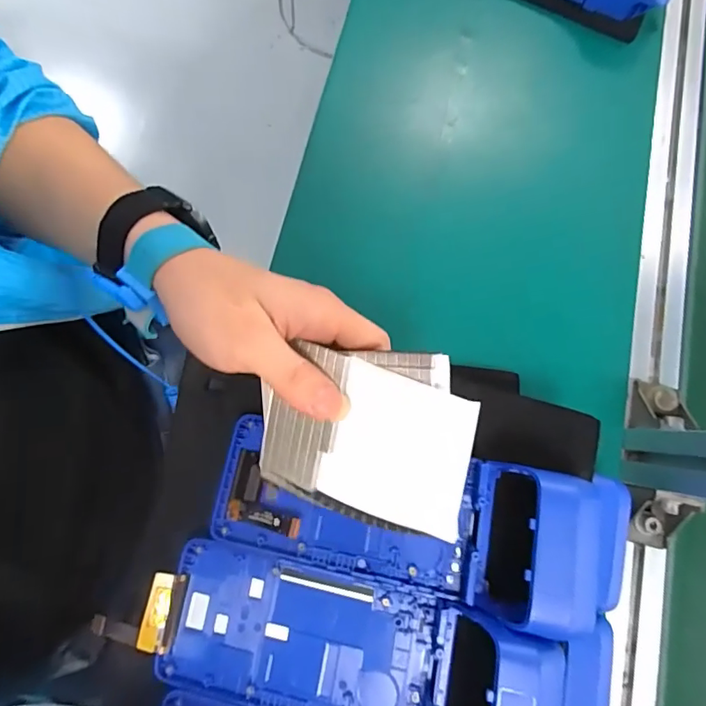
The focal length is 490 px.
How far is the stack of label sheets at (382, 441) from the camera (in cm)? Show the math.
Edges: (261, 441), (474, 441)
Actual size ≈ 11.0 cm
Apparent size = 474 - 261 = 213 px
Distance from the camera = focal length × actual size / apparent size = 490 × 11.0 / 213 = 25.3 cm
